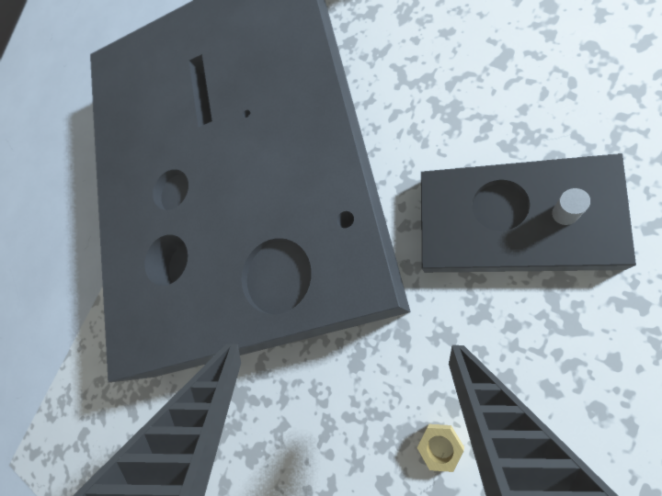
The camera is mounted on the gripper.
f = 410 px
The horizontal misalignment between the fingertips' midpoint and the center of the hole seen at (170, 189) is 13.0 centimetres.
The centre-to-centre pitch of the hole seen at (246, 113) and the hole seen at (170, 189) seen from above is 5.5 centimetres.
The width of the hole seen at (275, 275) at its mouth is 3.4 centimetres.
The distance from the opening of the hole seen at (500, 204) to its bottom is 0.5 centimetres.
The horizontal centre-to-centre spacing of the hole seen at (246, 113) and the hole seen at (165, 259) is 8.3 centimetres.
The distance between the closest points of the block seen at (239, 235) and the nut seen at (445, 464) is 4.8 centimetres.
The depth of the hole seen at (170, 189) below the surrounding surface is 0.6 centimetres.
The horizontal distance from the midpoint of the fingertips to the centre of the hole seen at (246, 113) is 13.0 centimetres.
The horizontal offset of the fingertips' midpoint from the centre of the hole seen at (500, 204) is 8.2 centimetres.
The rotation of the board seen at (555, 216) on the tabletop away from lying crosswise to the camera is 2 degrees.
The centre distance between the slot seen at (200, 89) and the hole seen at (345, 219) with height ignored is 11.3 centimetres.
